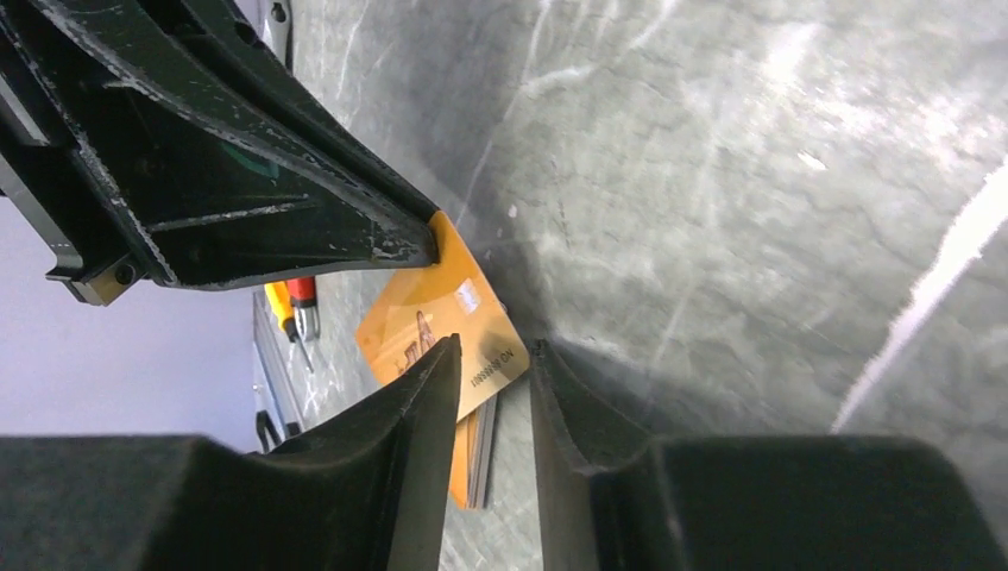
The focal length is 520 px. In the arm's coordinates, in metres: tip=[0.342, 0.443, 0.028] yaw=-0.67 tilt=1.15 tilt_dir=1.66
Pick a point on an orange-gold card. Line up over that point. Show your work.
Orange-gold card: pixel (435, 302)
Where the gripper would land: (507, 345)
Error right in the image ≈ -0.029 m
Error up in the image ≈ 0.009 m
Image right, in the arm's axes = (cos(yaw), sin(yaw)) = (cos(-0.67), sin(-0.67)) = (0.784, -0.621)
Image up, in the arm's axes = (-sin(yaw), cos(yaw)) = (0.621, 0.784)
Move = error right × image right + error up × image up = -0.029 × (0.784, -0.621) + 0.009 × (0.621, 0.784) = (-0.017, 0.025) m
Target = tip + move = (0.342, 0.443) + (-0.017, 0.025) = (0.325, 0.468) m
Distance to move = √((-0.017)² + 0.025²) = 0.030 m
Lined up already (within 0.02 m)? 0.030 ≥ 0.02, so no
